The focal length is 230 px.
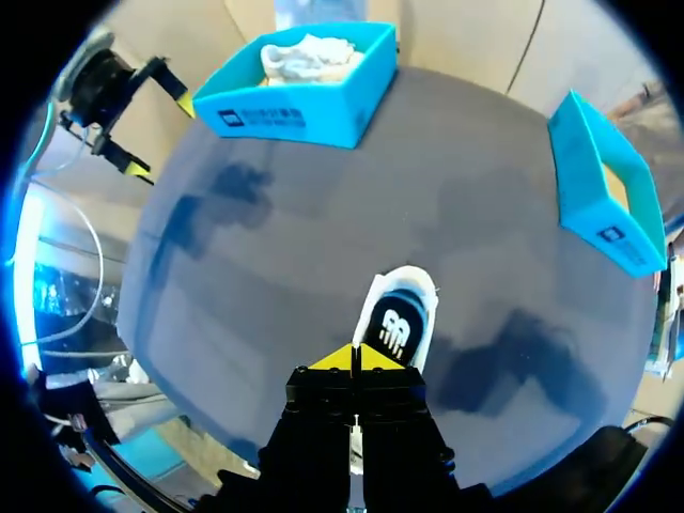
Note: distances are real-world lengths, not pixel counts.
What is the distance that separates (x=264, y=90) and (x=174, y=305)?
0.438 meters

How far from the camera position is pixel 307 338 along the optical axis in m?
0.309

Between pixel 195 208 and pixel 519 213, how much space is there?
63.1 centimetres

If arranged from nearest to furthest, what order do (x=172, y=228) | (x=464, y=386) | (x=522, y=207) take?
(x=464, y=386) → (x=522, y=207) → (x=172, y=228)

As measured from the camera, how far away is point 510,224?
0.301 m

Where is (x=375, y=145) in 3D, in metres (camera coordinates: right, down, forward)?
(0.032, -0.203, 0.353)

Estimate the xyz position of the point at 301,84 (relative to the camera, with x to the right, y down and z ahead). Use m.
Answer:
(-0.075, -0.243, 0.230)

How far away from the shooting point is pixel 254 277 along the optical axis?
33.6 centimetres

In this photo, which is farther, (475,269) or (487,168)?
(487,168)

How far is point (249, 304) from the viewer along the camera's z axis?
32.9cm

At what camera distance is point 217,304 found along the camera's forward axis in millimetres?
337

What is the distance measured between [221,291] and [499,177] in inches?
20.69

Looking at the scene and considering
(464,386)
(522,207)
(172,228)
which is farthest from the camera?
(172,228)

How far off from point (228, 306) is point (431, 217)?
0.360 metres

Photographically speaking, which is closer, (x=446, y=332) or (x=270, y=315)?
(x=446, y=332)

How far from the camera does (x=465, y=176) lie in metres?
0.324

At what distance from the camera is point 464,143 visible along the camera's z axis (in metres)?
0.336

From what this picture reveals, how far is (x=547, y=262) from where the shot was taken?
28.1cm

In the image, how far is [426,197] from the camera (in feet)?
1.069

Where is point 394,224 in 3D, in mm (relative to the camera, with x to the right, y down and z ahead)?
(55, -56, 324)

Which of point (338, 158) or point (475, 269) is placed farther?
point (338, 158)

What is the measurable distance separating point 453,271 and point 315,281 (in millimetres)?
200

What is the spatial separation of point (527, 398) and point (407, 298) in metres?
0.315
